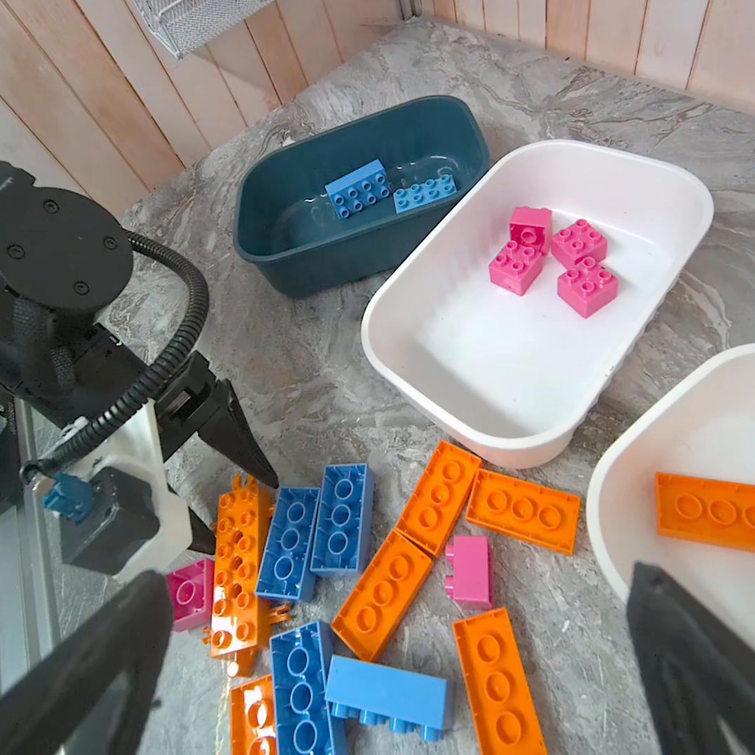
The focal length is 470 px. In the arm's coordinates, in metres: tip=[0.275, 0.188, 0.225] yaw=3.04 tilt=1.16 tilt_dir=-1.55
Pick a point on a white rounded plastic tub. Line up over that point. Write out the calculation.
White rounded plastic tub: at (503, 365)
Going straight down, the gripper lands at: (489, 673)
Gap right in the picture ~ 0.034 m
Gap up in the picture ~ 0.181 m
Picture right, in the arm's axes = (cos(yaw), sin(yaw)) = (cos(3.04), sin(3.04)) = (-0.995, 0.101)
Picture up, in the arm's axes = (-sin(yaw), cos(yaw)) = (-0.101, -0.995)
Move = gap right * picture right + gap up * picture up = 0.034 * (-0.995, 0.101) + 0.181 * (-0.101, -0.995) = (-0.052, -0.177) m
Goal = tip + move = (0.275, 0.188) + (-0.052, -0.177) = (0.223, 0.011) m
Length of the move = sqrt((-0.052)**2 + (-0.177)**2) = 0.184 m
Lined up to begin with (within 0.02 m)? 0.184 >= 0.02, so no
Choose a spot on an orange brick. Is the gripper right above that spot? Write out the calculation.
Orange brick: at (372, 610)
Going straight down, the gripper lands at: (489, 673)
Gap right in the picture ~ -0.064 m
Gap up in the picture ~ 0.031 m
Picture right, in the arm's axes = (cos(yaw), sin(yaw)) = (cos(3.04), sin(3.04)) = (-0.995, 0.101)
Picture up, in the arm's axes = (-sin(yaw), cos(yaw)) = (-0.101, -0.995)
Move = gap right * picture right + gap up * picture up = -0.064 * (-0.995, 0.101) + 0.031 * (-0.101, -0.995) = (0.061, -0.037) m
Goal = tip + move = (0.275, 0.188) + (0.061, -0.037) = (0.336, 0.151) m
Length of the move = sqrt(0.061**2 + (-0.037)**2) = 0.071 m
Lined up (within 0.02 m)? 0.071 >= 0.02, so no
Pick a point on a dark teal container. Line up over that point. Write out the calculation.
Dark teal container: at (312, 252)
Going straight down, the gripper lands at: (489, 673)
Gap right in the picture ~ -0.110 m
Gap up in the picture ~ 0.277 m
Picture right, in the arm's axes = (cos(yaw), sin(yaw)) = (cos(3.04), sin(3.04)) = (-0.995, 0.101)
Picture up, in the arm's axes = (-sin(yaw), cos(yaw)) = (-0.101, -0.995)
Move = gap right * picture right + gap up * picture up = -0.110 * (-0.995, 0.101) + 0.277 * (-0.101, -0.995) = (0.081, -0.287) m
Goal = tip + move = (0.275, 0.188) + (0.081, -0.287) = (0.356, -0.099) m
Length of the move = sqrt(0.081**2 + (-0.287)**2) = 0.298 m
Lined up to begin with (within 0.02 m)? 0.298 >= 0.02, so no
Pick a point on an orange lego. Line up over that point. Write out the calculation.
Orange lego: at (727, 514)
Going straight down, the gripper lands at: (489, 673)
Gap right in the picture ~ 0.138 m
Gap up in the picture ~ 0.064 m
Picture right, in the arm's axes = (cos(yaw), sin(yaw)) = (cos(3.04), sin(3.04)) = (-0.995, 0.101)
Picture up, in the arm's axes = (-sin(yaw), cos(yaw)) = (-0.101, -0.995)
Move = gap right * picture right + gap up * picture up = 0.138 * (-0.995, 0.101) + 0.064 * (-0.101, -0.995) = (-0.144, -0.050) m
Goal = tip + move = (0.275, 0.188) + (-0.144, -0.050) = (0.131, 0.138) m
Length of the move = sqrt((-0.144)**2 + (-0.050)**2) = 0.152 m
Lined up to begin with (within 0.02 m)? 0.152 >= 0.02, so no
